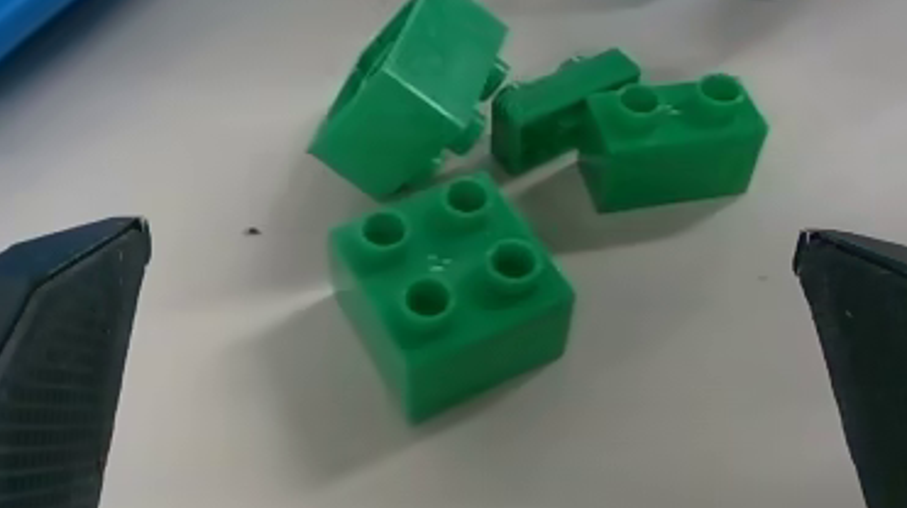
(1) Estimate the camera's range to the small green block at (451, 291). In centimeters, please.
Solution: 15.3 centimeters
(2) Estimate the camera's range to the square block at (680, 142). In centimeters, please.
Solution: 18.1 centimeters
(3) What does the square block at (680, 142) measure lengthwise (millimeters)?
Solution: 35 millimeters
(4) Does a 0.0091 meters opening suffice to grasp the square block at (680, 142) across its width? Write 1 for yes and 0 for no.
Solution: 0
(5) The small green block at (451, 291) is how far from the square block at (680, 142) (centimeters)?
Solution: 5.8 centimeters
